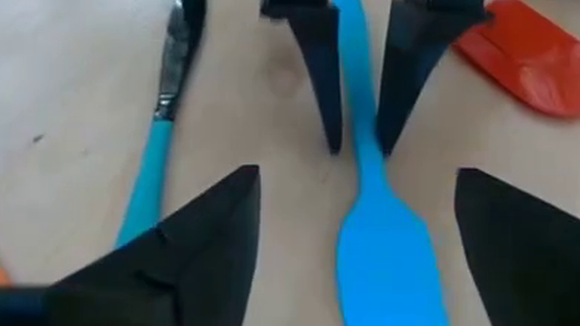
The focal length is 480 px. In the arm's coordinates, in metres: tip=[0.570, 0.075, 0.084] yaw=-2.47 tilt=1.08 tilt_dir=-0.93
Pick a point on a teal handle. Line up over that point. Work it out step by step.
Teal handle: pixel (150, 163)
Where the gripper would land: (328, 319)
Gap right in the picture ≈ -0.078 m
Gap up in the picture ≈ 0.062 m
Picture right, in the arm's axes = (cos(yaw), sin(yaw)) = (cos(-2.47), sin(-2.47)) = (-0.783, -0.622)
Picture up, in the arm's axes = (-sin(yaw), cos(yaw)) = (0.622, -0.783)
Move = gap right × picture right + gap up × picture up = -0.078 × (-0.783, -0.622) + 0.062 × (0.622, -0.783) = (0.100, 0.000) m
Target = tip + move = (0.570, 0.075) + (0.100, 0.000) = (0.670, 0.075) m
Length of the move = √(0.100² + 0.000²) = 0.100 m
Lined up before the move (within 0.02 m)? 0.100 ≥ 0.02, so no
